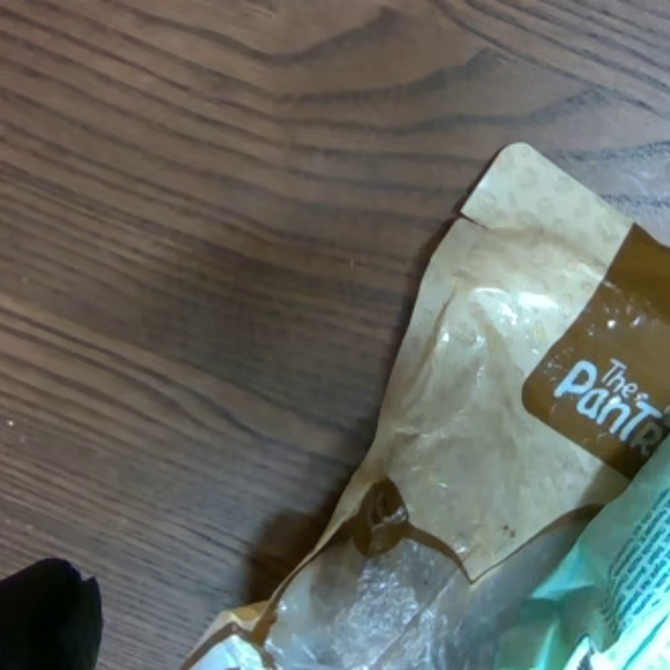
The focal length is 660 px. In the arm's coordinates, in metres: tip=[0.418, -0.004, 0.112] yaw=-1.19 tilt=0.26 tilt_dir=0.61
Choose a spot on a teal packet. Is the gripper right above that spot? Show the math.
Teal packet: pixel (626, 652)
Spot straight below the gripper: (420, 423)
Gap right in the image ≈ 0.057 m
Gap up in the image ≈ -0.055 m
Image right, in the arm's axes = (cos(yaw), sin(yaw)) = (cos(-1.19), sin(-1.19)) = (0.372, -0.928)
Image up, in the arm's axes = (-sin(yaw), cos(yaw)) = (0.928, 0.372)
Move = gap right · image right + gap up · image up = 0.057 · (0.372, -0.928) + (-0.055) · (0.928, 0.372) = (-0.030, -0.073) m
Goal = tip + move = (0.418, -0.004) + (-0.030, -0.073) = (0.388, -0.077) m
Length of the move = √((-0.030)² + (-0.073)²) = 0.079 m
Lined up (within 0.02 m)? 0.079 ≥ 0.02, so no
